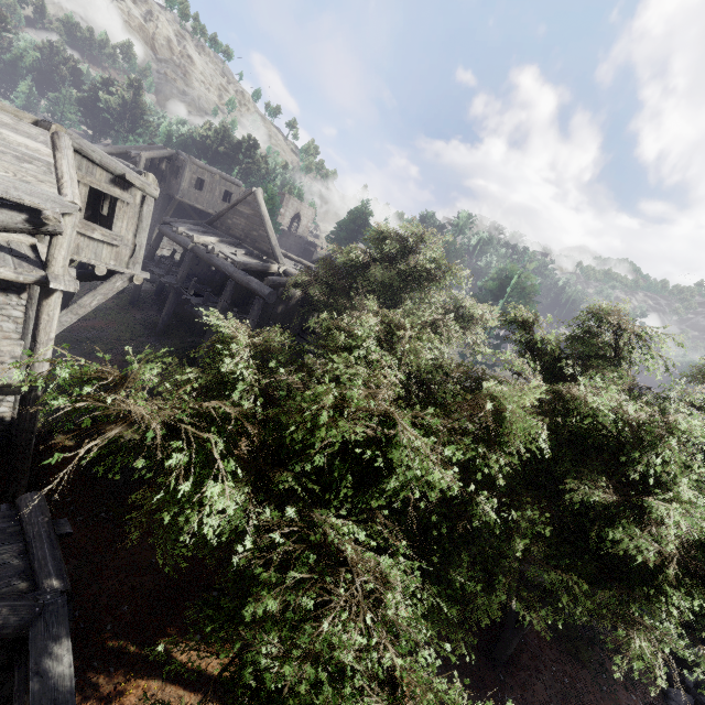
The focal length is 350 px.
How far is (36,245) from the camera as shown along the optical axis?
912 cm

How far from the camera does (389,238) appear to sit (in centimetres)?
1234

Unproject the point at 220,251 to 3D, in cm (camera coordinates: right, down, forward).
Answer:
(-647, -495, 1733)

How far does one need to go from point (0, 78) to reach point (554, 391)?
314ft

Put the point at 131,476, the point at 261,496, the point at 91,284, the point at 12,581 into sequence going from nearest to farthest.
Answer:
the point at 261,496
the point at 12,581
the point at 131,476
the point at 91,284

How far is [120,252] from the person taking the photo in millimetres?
10820

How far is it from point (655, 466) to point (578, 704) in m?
7.53

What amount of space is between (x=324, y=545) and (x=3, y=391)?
9.23m

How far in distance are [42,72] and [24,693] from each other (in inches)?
3593

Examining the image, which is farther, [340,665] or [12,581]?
[12,581]

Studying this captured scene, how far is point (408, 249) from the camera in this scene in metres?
13.2

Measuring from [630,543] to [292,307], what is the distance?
16802 millimetres

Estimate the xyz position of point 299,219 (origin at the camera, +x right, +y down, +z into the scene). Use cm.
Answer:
(-783, -1946, 5169)

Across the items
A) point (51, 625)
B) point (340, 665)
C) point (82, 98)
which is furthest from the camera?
point (82, 98)

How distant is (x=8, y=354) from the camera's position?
984 centimetres

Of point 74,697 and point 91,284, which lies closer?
point 74,697

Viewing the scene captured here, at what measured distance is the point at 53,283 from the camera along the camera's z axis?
7652mm

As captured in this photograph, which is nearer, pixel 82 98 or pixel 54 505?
pixel 54 505

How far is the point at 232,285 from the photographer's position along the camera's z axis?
1627 cm

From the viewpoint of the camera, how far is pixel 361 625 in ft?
9.91

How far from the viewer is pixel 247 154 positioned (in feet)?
249

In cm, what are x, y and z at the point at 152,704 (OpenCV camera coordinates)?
(-192, 338, 338)

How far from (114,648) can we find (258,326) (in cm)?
1278
